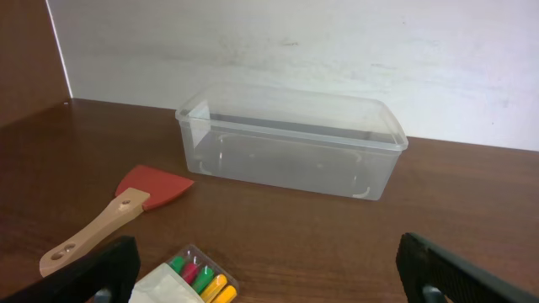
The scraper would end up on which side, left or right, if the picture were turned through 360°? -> left
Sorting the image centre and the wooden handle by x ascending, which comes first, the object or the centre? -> the object
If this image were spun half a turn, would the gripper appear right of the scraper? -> no
